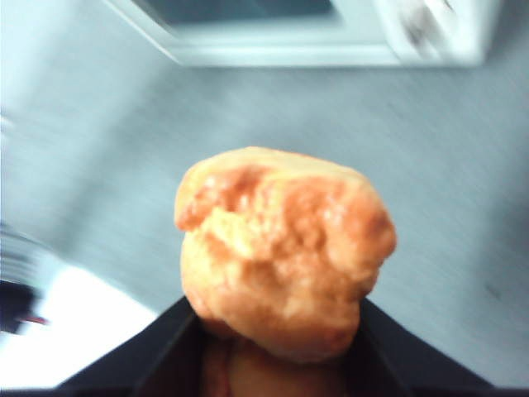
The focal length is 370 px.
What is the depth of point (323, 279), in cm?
7.6
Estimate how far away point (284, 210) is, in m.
0.075
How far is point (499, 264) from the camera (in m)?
0.256
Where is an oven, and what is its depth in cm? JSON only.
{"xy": [331, 33], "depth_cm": 31.8}
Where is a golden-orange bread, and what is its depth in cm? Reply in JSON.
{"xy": [285, 247], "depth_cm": 7.6}
